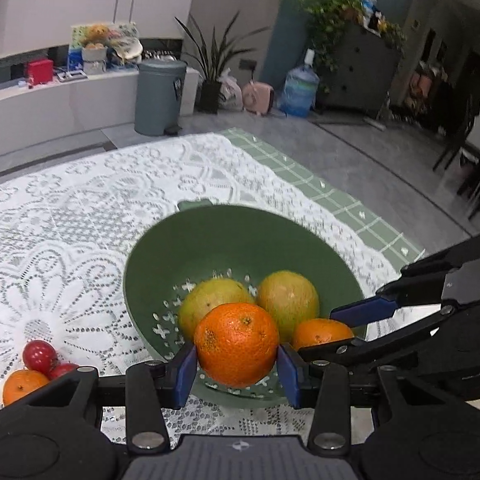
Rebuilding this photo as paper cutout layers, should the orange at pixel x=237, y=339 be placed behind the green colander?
no
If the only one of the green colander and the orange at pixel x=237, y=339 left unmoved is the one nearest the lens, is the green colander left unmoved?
no
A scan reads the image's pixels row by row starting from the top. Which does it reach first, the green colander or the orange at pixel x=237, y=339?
the green colander
